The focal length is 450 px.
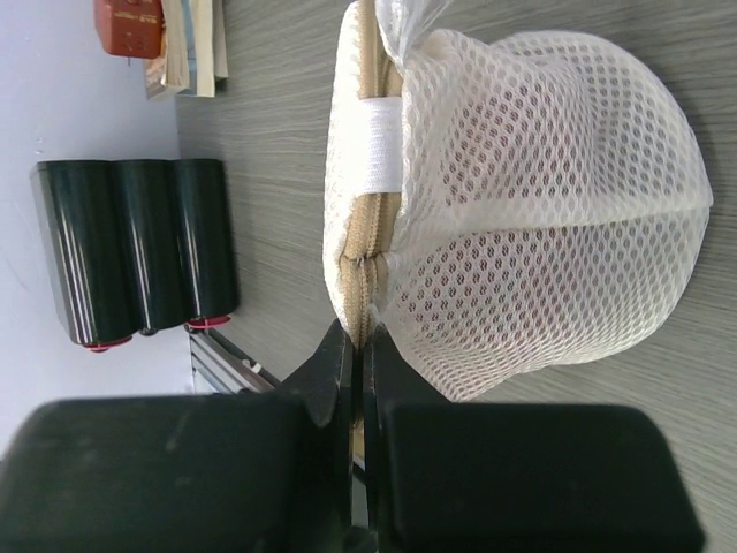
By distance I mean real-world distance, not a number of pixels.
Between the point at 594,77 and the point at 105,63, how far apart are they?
2.113 feet

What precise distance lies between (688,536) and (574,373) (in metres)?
0.233

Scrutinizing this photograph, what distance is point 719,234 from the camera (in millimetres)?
182

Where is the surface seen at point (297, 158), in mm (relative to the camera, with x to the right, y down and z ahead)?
(-67, -108, 415)

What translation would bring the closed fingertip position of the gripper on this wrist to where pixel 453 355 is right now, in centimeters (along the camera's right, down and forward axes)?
(3.0, 0.9, 0.1)

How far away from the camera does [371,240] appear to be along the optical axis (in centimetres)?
11.0

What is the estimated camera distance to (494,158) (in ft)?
0.457

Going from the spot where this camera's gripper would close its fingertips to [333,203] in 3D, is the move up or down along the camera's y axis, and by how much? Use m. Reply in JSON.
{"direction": "up", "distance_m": 0.036}

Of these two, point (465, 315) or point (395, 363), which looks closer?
point (395, 363)

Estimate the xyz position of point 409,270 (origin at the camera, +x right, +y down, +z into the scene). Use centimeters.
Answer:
(1.1, -0.2, 13.1)

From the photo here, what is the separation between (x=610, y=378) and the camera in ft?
0.743

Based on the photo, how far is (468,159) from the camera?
0.134 meters

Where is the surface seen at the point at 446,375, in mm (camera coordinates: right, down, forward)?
(26, 34, 155)

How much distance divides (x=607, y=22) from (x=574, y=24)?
0.016 m

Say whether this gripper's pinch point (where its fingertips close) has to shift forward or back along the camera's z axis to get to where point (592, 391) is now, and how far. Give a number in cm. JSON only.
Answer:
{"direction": "forward", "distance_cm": 8.6}

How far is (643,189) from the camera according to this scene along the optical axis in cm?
16.2

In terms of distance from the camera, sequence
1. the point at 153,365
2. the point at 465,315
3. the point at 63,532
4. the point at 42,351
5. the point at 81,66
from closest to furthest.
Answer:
1. the point at 63,532
2. the point at 465,315
3. the point at 81,66
4. the point at 42,351
5. the point at 153,365

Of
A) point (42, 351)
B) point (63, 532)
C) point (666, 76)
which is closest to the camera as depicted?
point (63, 532)

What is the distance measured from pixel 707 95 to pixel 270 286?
1.355 feet

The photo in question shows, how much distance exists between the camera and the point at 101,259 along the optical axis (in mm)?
466

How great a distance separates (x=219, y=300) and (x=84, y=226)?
6.36 inches

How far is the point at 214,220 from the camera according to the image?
533mm

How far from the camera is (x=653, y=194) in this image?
0.163 m

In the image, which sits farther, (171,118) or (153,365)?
(153,365)

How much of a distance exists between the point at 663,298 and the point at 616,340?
0.079ft

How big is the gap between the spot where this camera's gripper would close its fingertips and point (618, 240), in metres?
0.097

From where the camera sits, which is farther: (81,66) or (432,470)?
(81,66)
